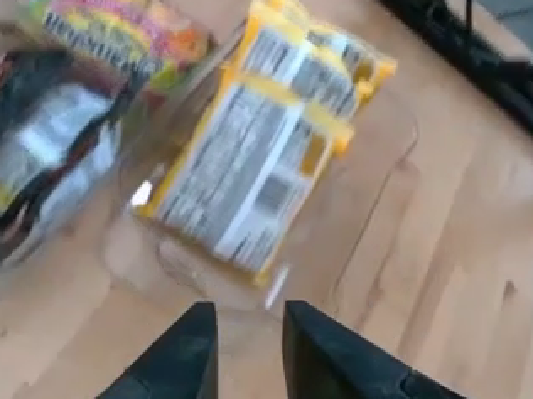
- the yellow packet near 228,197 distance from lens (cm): 42.0
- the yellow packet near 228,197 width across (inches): 3.9
